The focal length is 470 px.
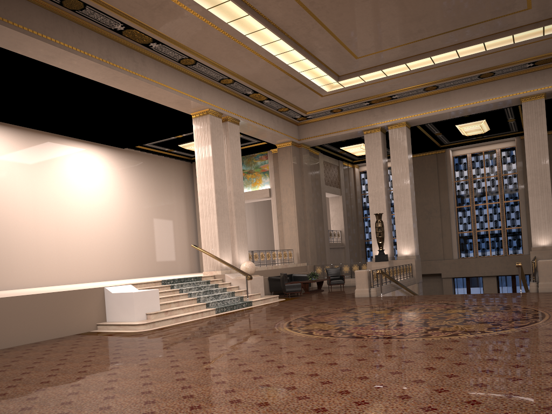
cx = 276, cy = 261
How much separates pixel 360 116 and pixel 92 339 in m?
14.4

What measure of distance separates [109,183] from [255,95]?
22.3ft

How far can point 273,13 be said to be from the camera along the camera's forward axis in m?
11.8

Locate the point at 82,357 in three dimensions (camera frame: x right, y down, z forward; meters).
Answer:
(-3.04, 1.50, 7.45)

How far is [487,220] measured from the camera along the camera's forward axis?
24.1m

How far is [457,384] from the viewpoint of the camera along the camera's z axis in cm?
446

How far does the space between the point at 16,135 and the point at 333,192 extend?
569 inches

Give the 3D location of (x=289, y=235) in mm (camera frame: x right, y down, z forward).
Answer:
(597, -1138, 20616)

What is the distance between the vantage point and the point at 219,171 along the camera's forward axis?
1570cm

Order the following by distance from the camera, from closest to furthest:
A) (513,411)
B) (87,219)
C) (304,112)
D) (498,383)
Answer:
(513,411), (498,383), (87,219), (304,112)

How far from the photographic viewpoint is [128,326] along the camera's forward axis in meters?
10.4

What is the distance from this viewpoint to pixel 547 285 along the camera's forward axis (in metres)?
11.9

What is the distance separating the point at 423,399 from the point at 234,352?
334 cm

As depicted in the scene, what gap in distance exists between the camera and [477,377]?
465 cm

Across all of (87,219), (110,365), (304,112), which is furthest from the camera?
(304,112)

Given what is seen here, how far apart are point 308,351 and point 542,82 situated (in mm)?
14888

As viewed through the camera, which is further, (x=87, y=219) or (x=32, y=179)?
(x=87, y=219)

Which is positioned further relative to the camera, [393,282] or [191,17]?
[393,282]

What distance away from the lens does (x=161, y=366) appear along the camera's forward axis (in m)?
6.26

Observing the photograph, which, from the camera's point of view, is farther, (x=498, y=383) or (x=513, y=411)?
(x=498, y=383)

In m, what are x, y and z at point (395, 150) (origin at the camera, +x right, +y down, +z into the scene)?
(4.78, -4.43, 18.91)

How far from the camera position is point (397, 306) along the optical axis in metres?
11.3

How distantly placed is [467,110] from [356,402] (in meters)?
16.5
